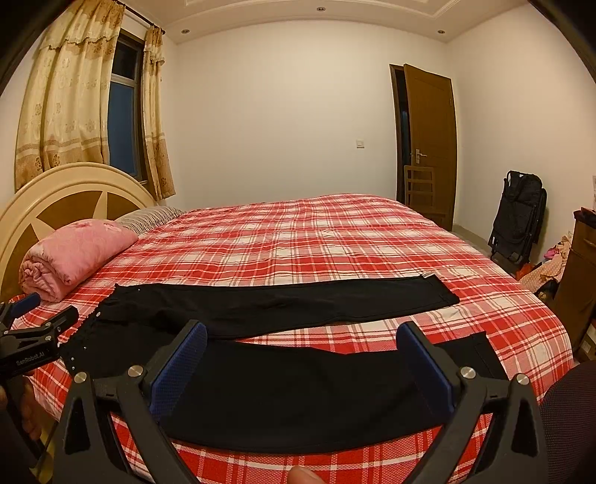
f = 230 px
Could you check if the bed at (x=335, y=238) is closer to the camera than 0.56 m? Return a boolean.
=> False
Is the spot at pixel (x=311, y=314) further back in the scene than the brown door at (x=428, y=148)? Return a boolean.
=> False
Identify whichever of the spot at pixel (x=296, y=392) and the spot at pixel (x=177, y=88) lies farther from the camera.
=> The spot at pixel (x=177, y=88)
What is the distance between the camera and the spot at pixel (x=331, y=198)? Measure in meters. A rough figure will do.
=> Approximately 1.5 m
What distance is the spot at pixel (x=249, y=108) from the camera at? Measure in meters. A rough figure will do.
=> Approximately 2.0 m
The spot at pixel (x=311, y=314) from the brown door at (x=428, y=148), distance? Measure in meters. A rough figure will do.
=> Approximately 2.5 m
